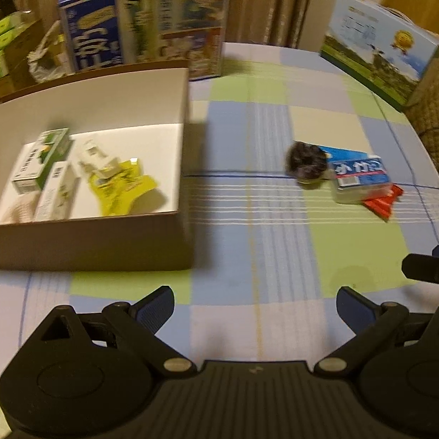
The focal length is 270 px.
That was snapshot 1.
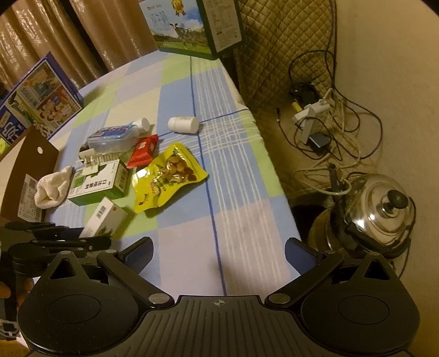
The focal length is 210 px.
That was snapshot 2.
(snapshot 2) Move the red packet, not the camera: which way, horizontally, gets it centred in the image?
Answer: right
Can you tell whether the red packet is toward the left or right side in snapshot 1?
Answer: right
